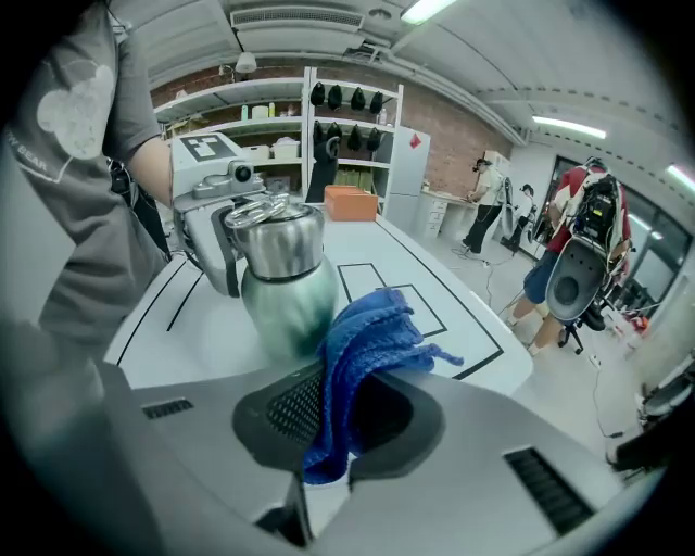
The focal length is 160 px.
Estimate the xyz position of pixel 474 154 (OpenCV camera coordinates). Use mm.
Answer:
(2663, -2524, 2427)

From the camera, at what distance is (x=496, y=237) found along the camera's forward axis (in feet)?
10.38

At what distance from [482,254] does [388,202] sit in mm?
1986

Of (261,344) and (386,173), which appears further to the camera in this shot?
(386,173)

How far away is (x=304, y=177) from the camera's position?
1.60 meters

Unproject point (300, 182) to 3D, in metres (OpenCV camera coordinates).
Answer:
(-0.571, -1.163, 1.856)

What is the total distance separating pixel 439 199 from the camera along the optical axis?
7.413 feet

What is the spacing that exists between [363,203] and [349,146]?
1556mm

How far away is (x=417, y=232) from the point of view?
269.4 centimetres

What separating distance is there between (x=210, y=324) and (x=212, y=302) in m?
0.04

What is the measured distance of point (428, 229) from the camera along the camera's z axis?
100.96 inches

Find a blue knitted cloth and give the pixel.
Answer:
(371, 345)

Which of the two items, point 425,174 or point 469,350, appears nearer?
point 469,350

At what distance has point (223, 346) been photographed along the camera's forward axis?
147 mm

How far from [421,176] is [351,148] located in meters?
1.07

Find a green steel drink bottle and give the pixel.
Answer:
(286,286)

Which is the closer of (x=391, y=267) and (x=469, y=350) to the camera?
(x=469, y=350)

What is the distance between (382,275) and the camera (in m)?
0.28

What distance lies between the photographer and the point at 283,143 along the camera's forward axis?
4.506 ft
